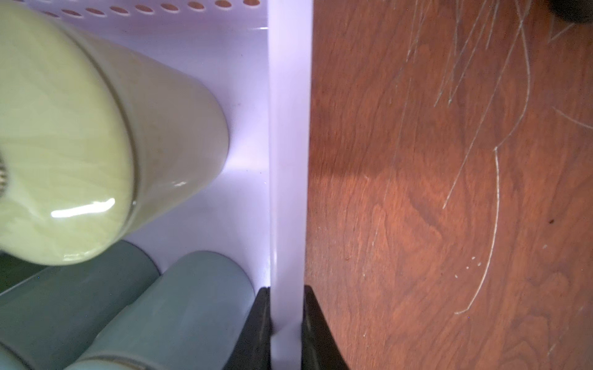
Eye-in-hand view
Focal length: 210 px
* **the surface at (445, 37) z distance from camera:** 4.4 inches
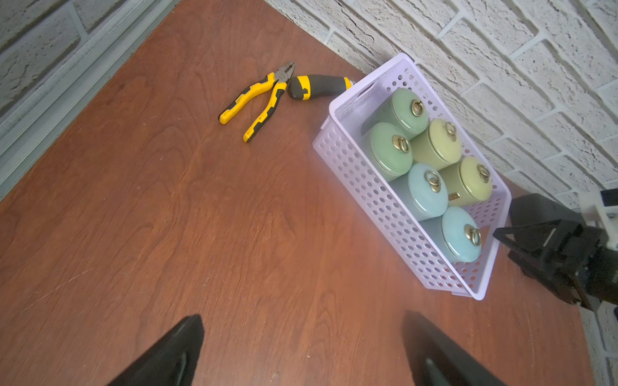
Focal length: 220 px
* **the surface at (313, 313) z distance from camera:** 11.5 inches
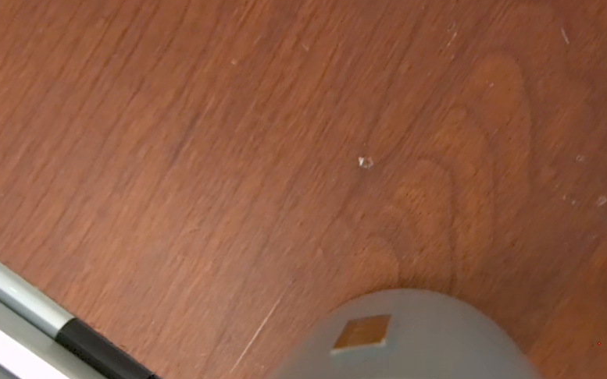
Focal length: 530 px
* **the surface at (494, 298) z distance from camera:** 6.0 inches
